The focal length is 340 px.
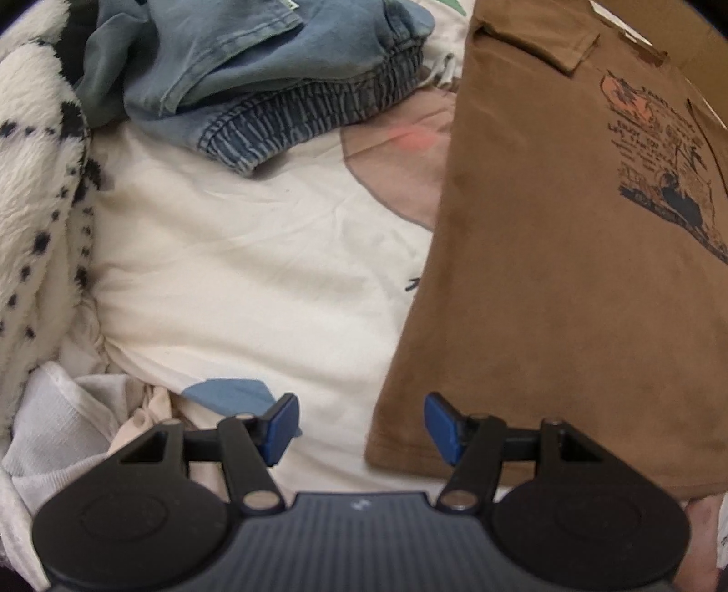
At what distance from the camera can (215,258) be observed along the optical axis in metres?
0.192

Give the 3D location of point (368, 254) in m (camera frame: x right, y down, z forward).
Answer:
(0.006, -0.039, 0.196)

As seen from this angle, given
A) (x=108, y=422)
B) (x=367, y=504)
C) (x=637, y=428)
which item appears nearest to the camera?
(x=367, y=504)

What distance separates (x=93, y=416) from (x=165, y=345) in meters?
0.068

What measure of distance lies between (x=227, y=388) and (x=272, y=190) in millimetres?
126

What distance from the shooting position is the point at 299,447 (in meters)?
0.177

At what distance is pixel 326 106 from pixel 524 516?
24.0 centimetres

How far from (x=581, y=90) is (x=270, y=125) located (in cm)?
30.4

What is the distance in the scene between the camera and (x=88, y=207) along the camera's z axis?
177 mm

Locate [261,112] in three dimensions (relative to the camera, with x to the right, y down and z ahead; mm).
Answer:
(-65, -140, 187)

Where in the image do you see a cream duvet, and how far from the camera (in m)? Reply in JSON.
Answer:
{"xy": [237, 254], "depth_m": 0.191}

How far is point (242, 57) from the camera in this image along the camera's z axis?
0.149 m

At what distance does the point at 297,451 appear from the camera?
0.177 m

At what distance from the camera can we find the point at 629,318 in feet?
0.623

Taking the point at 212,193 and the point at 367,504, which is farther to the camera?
the point at 212,193

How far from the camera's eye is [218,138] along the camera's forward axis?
18.3cm

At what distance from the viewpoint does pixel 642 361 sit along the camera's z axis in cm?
18.5

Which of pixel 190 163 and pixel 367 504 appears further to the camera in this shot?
pixel 190 163
